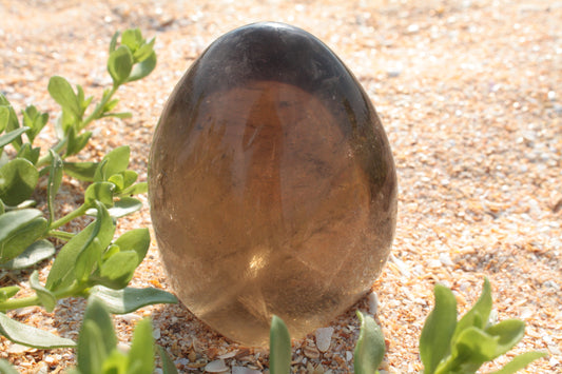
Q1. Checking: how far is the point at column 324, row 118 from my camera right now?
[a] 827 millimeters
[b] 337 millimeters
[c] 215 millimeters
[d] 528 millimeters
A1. c

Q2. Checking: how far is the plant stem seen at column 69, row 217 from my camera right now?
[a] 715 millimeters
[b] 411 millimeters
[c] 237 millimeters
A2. c

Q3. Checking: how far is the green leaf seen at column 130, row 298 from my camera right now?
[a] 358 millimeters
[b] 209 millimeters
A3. b

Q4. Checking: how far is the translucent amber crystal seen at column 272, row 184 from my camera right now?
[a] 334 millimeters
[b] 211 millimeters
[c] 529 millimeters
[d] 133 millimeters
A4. b

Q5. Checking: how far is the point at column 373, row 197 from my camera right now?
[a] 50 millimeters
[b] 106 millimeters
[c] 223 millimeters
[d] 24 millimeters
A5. c

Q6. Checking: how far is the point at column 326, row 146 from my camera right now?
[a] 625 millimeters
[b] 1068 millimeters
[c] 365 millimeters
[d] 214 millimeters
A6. d

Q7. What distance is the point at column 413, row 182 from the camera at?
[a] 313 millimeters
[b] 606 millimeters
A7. a

